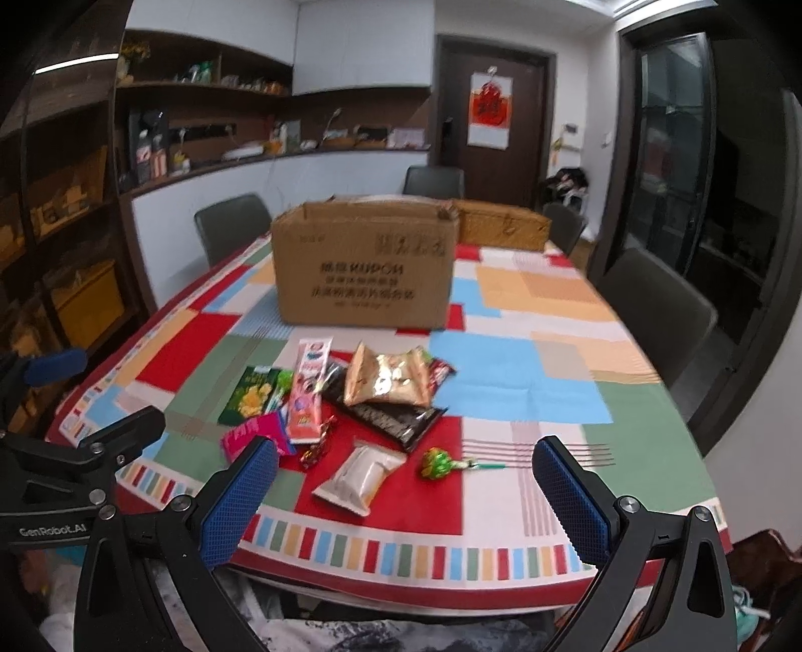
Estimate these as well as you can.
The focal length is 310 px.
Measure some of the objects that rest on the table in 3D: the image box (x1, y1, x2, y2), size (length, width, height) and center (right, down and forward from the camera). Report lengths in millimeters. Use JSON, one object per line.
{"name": "white snack packet", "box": [312, 441, 407, 517], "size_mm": [63, 44, 28], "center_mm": [-32, 120, 222]}
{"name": "green lollipop", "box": [421, 447, 506, 479], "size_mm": [71, 19, 25], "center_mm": [52, 117, 235]}
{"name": "brown wrapped candy", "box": [343, 342, 432, 407], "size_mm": [79, 52, 53], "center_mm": [-13, 57, 297]}

